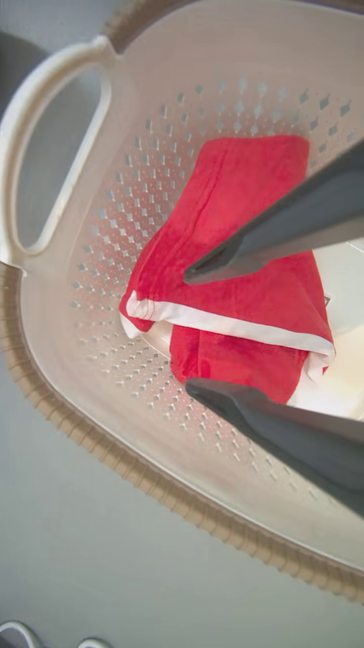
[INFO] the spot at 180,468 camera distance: 14.5 cm
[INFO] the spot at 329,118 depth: 13.5 cm
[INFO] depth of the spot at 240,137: 16.7 cm
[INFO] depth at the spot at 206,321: 16.9 cm
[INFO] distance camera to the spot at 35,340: 14.3 cm
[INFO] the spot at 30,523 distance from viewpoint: 29.5 cm
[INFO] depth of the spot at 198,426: 18.8 cm
